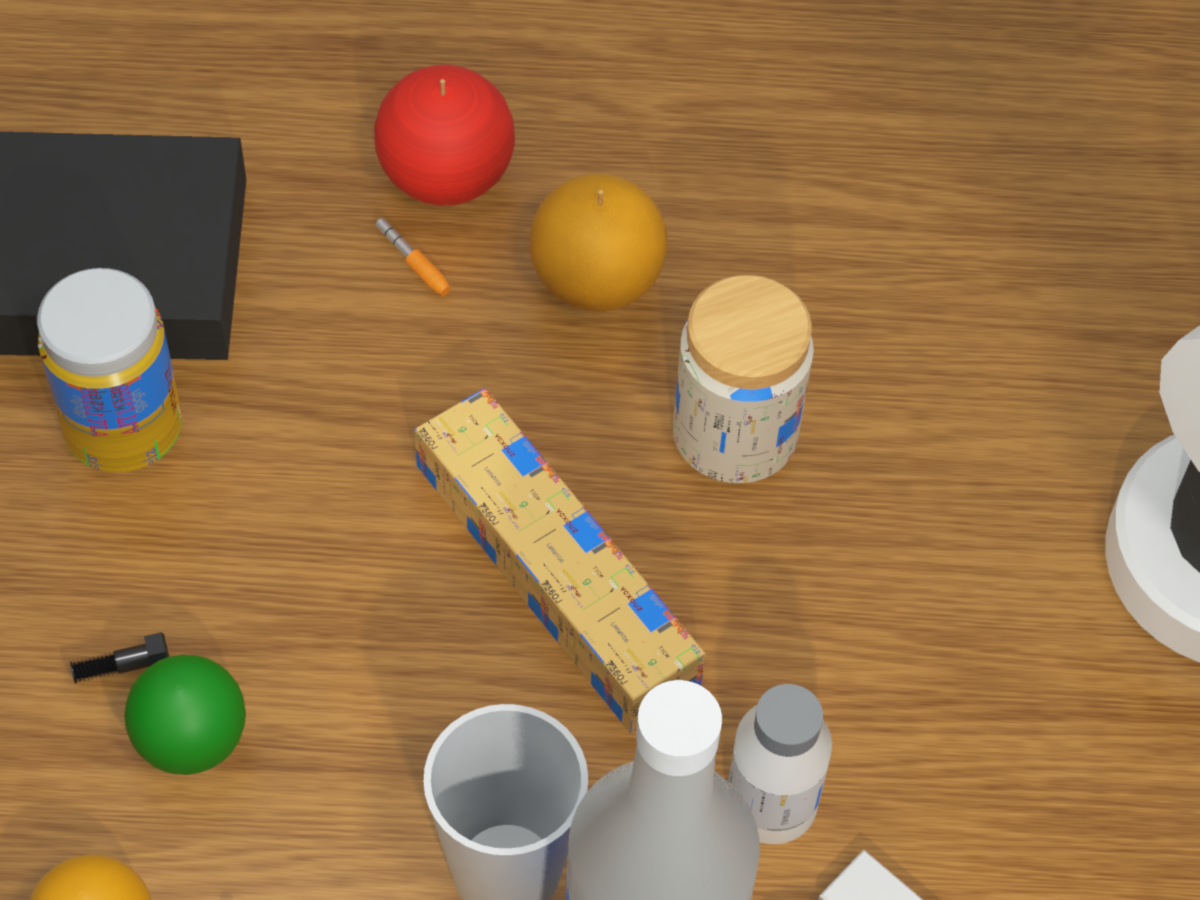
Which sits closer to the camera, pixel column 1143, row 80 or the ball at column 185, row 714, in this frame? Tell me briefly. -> Should be the ball at column 185, row 714.
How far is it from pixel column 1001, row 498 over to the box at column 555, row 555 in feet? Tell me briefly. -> Somewhere around 0.8 ft.
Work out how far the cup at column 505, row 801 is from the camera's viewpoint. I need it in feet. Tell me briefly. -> About 4.0 ft from the camera.
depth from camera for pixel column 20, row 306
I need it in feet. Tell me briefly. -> It's roughly 4.4 ft from the lens.
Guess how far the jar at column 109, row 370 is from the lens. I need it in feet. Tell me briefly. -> Its depth is about 4.1 ft.
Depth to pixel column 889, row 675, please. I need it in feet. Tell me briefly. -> Somewhere near 4.2 ft.
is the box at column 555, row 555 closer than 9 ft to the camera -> Yes.
